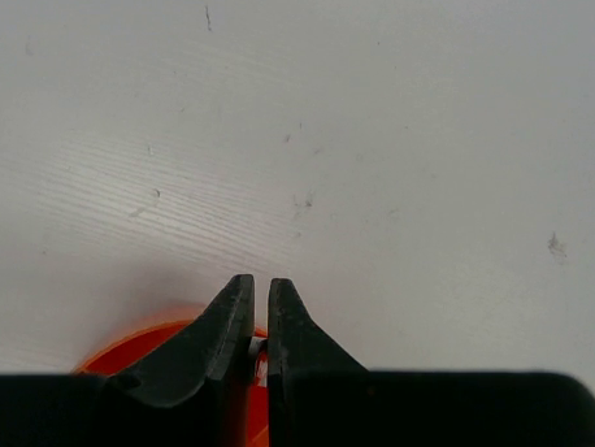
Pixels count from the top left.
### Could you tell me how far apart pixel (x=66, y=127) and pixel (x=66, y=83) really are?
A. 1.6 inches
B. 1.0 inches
B. 1.0 inches

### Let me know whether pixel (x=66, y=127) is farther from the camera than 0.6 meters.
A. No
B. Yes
A. No

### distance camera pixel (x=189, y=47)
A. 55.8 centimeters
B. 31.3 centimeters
B. 31.3 centimeters

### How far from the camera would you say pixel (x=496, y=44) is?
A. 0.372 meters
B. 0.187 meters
A. 0.372 meters

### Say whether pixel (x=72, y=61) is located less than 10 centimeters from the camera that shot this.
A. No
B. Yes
A. No

